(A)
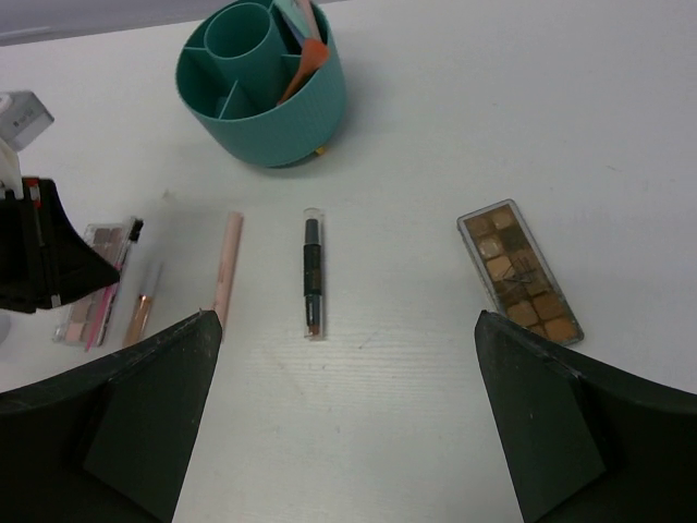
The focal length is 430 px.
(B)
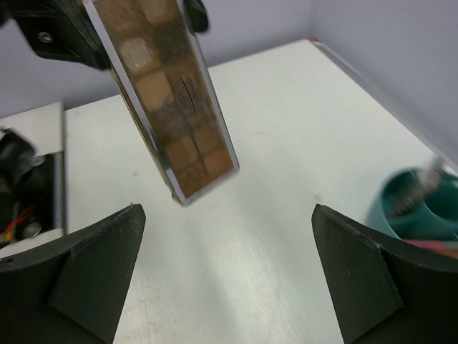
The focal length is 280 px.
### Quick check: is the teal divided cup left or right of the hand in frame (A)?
left

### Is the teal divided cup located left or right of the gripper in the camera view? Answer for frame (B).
right

